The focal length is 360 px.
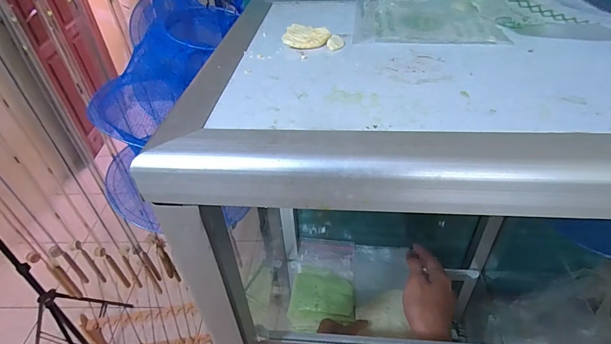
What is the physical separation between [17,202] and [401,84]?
1166 mm

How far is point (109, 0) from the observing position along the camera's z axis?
2.397ft

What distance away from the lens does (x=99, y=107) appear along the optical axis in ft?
1.503

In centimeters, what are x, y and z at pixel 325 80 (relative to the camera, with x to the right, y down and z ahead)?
(1.3, -6.1, 24.2)

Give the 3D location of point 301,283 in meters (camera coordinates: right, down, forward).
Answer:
(-0.007, 0.184, 0.602)

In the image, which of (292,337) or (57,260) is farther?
(57,260)

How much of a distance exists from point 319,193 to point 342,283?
0.456m

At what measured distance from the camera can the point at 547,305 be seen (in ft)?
2.368

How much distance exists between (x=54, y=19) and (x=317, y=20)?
2.197ft

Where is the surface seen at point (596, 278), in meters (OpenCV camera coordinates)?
(0.537, 0.197, 0.673)

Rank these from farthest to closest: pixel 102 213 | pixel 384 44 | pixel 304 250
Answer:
1. pixel 102 213
2. pixel 304 250
3. pixel 384 44

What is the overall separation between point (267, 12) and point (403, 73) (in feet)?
0.573

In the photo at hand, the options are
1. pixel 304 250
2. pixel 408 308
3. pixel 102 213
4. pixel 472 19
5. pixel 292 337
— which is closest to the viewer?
pixel 472 19

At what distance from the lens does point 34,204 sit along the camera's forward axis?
1.030 metres

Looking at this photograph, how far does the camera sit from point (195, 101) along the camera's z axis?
22.3 centimetres

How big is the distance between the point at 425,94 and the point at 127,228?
1.239 metres

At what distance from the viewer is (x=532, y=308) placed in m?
0.734

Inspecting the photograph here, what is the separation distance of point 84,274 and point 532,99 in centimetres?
143.1

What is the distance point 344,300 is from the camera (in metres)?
0.567

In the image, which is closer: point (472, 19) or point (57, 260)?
point (472, 19)

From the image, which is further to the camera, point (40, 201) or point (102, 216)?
point (102, 216)

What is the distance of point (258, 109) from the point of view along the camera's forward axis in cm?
21.5

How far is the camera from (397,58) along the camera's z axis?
0.862 ft
